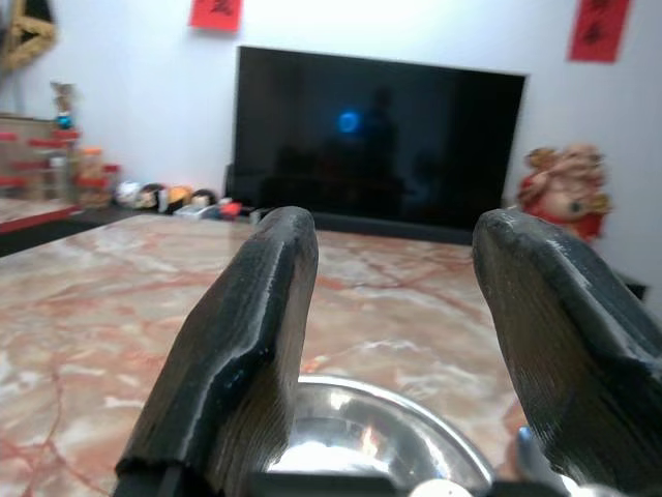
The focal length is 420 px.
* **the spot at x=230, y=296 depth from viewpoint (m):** 0.06
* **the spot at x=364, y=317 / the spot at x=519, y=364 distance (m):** 0.39
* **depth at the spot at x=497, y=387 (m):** 0.35
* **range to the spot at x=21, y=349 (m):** 0.35
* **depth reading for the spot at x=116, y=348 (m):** 0.36
